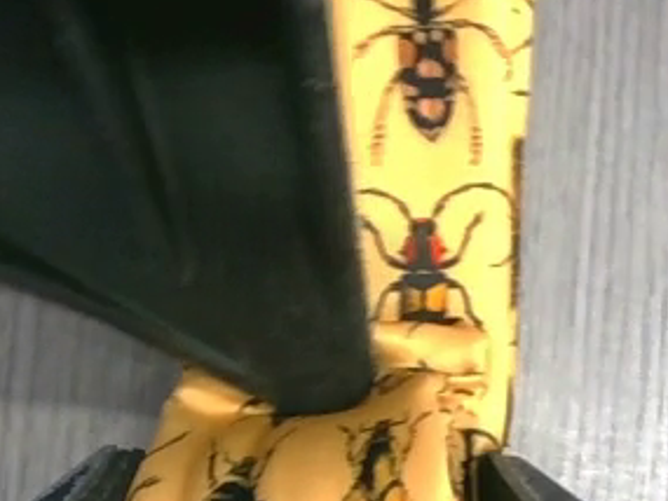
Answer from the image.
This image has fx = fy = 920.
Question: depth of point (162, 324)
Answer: About 11.3cm

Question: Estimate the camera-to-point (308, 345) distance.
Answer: About 11.5cm

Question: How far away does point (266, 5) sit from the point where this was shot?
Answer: About 8.6cm

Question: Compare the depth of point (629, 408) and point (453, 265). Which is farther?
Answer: Point (629, 408)

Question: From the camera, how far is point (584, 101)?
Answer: About 16.3cm

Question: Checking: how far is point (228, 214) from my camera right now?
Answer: About 10.2cm

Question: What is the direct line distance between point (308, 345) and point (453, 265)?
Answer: About 2.8cm

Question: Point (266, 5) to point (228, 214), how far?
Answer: About 2.5cm

